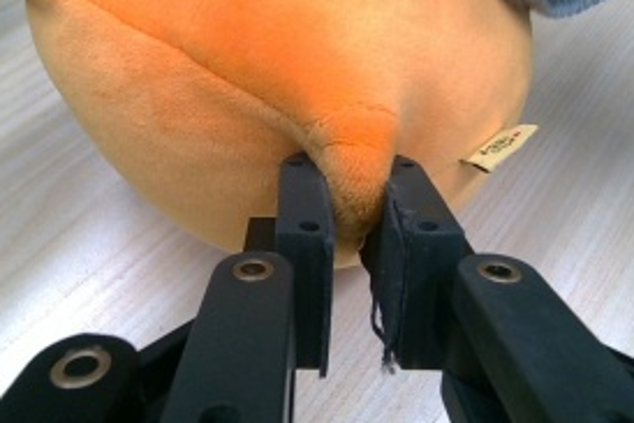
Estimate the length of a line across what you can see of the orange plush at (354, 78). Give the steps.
True size ≈ 11.1 cm
Edge pixels: (52, 78), (528, 78)
Apparent size = 528 - 52 = 476 px
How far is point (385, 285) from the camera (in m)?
0.083
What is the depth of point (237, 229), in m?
0.115
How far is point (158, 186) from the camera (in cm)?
12.1
